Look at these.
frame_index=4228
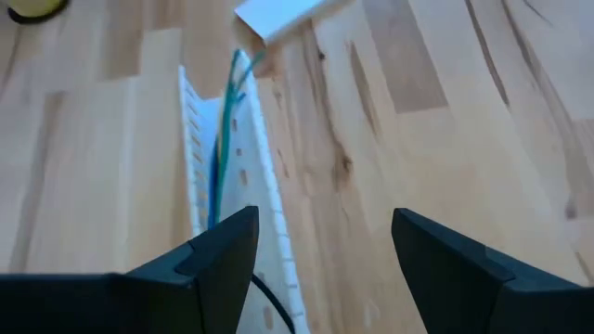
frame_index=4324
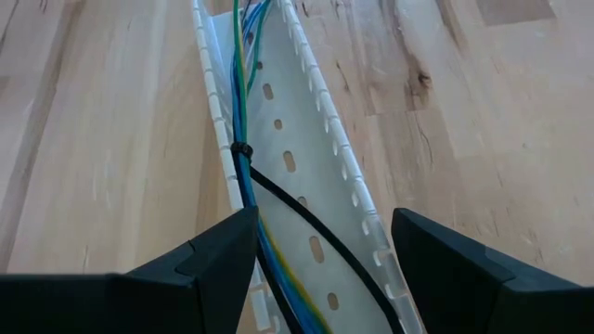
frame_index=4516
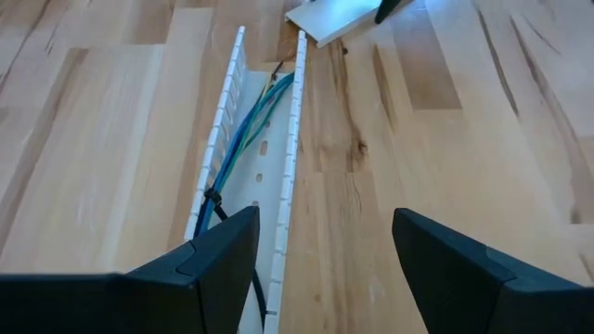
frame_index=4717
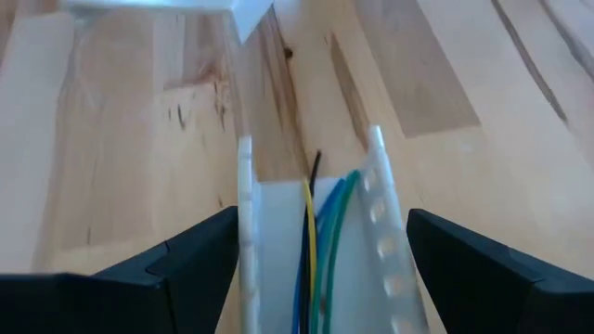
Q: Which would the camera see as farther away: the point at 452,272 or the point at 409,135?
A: I think the point at 409,135.
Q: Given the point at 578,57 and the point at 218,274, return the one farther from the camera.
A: The point at 578,57, by depth.
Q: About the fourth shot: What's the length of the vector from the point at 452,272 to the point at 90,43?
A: Roughly 22.8 cm in a straight line.
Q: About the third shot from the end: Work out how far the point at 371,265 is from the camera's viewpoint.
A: 14.5 cm or so.
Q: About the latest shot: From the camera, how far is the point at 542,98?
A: The point at 542,98 sits about 17.0 cm away.
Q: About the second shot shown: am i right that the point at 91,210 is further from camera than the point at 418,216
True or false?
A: true
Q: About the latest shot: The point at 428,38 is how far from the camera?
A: Depth: 18.8 cm.
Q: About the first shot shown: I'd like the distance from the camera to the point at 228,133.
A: I'd estimate 24.8 cm.
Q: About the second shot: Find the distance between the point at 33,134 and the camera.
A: The depth is 19.3 cm.
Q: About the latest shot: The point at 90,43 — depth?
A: Close to 18.6 cm.
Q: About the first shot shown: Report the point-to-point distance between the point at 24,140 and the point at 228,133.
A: Around 18.2 cm.
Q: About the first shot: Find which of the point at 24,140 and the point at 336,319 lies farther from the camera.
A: The point at 24,140 is the more distant one.
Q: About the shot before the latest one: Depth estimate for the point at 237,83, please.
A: It's 24.2 cm away.
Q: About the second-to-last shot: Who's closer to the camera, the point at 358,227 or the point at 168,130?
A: It looks like the point at 358,227 is nearer.
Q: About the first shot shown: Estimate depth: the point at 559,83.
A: Looks like 24.5 cm.
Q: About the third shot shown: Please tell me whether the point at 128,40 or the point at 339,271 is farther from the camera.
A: The point at 128,40 is more distant.
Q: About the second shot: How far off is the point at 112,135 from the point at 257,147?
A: Somewhere around 9.4 cm.
